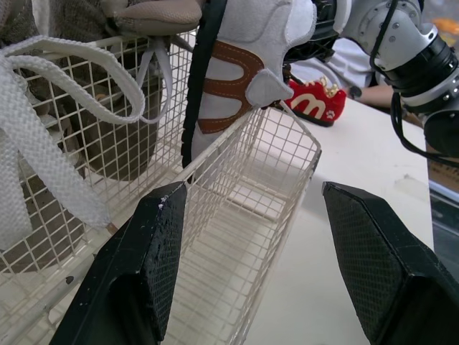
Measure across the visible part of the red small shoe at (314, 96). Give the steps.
Real size ≈ 8.2 cm
Opposite edges: (307, 119), (322, 77)
Apparent size = √((322 − 307)² + (119 − 77)²) = 45 px
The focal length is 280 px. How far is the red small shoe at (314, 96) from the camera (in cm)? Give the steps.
Distance from the camera = focal length × real size ÷ apparent size = 280 × 8.2 ÷ 45 = 51.0 cm
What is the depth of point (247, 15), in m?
0.157
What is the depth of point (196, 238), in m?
0.294
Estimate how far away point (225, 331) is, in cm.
22.9
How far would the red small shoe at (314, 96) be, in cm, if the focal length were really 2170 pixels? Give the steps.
Distance from the camera = focal length × real size ÷ apparent size = 2170 × 8.2 ÷ 45 = 395.4 cm
